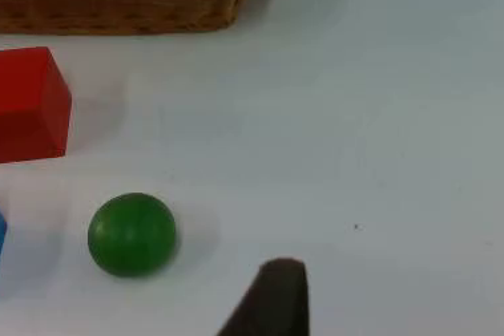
> I'm curious, which is larger in real life, the red cube @ <12, 105> or the green ball?
red cube
> quick one: does the red cube @ <12, 105> move right or left to get to the green ball?
right
> Which direction on screen, down or up, brings the green ball to the red cube @ <12, 105>?
up
